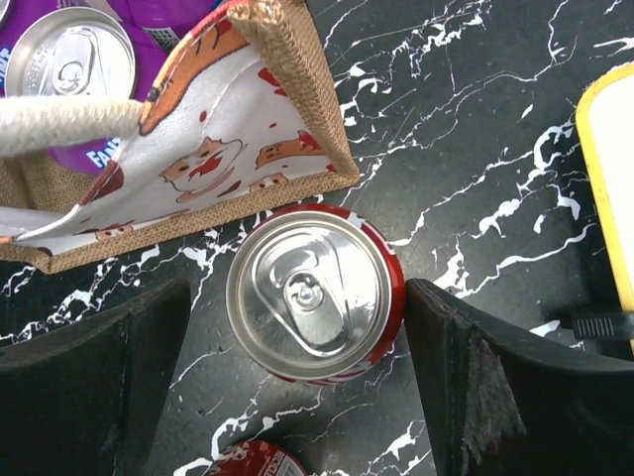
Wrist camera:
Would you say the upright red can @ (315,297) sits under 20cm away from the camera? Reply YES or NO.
YES
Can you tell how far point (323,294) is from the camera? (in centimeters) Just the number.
12.4
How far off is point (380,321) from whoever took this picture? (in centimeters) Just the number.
12.3
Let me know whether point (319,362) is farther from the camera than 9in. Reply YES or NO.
NO
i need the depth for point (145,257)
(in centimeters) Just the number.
25.6
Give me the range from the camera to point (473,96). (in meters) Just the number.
0.240
